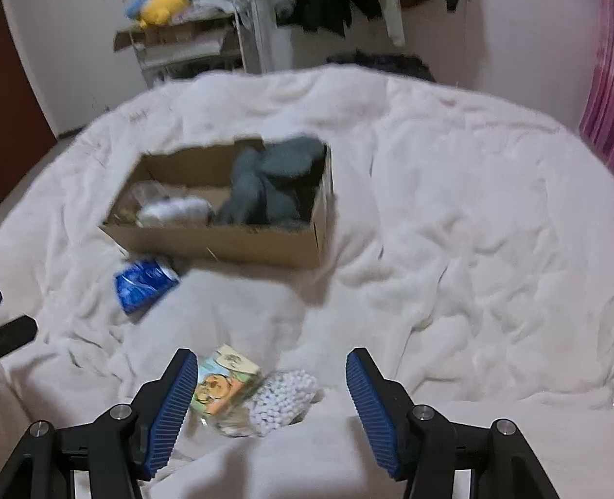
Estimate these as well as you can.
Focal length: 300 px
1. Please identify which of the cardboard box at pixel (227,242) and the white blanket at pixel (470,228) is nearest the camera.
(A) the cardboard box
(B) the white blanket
(A) the cardboard box
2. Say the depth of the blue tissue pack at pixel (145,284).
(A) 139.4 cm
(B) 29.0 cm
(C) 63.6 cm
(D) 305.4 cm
(B) 29.0 cm
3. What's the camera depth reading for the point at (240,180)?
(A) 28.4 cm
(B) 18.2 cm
(A) 28.4 cm
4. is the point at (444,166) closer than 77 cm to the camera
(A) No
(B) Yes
(B) Yes
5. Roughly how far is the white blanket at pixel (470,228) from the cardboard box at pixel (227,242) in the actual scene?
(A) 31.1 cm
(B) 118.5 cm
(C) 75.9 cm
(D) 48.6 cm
(A) 31.1 cm
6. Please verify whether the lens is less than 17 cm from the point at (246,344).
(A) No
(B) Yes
(A) No
